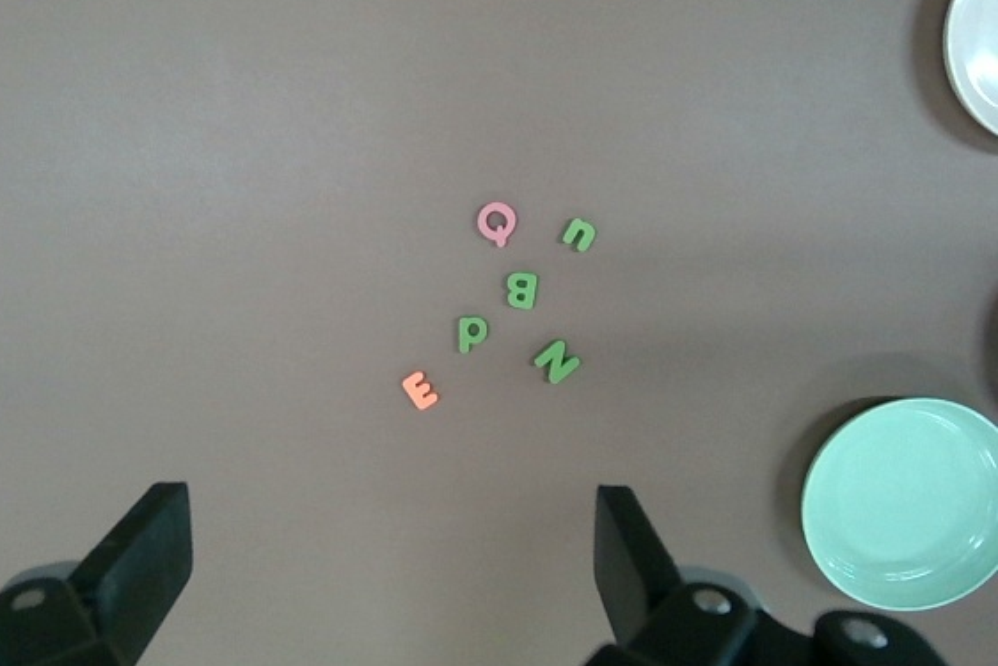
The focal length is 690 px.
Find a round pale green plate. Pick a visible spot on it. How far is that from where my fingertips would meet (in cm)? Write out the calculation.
Where the fingertips would meet: pixel (392, 525), depth ≈ 16.4 cm
Round pale green plate: pixel (901, 487), depth ≈ 63.2 cm
Ahead = object depth - fingertip depth = 63.2 - 16.4 = 46.8 cm
Right of the fingertips ≈ 44.2 cm
Down from the fingertips ≈ 14.4 cm
Total distance = √(ahead² + right² + down²) = √(46.8² + 44.2² + 14.4²) = 66.0 cm
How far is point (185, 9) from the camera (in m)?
0.592
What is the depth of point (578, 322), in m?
0.621
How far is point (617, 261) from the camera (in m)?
0.615
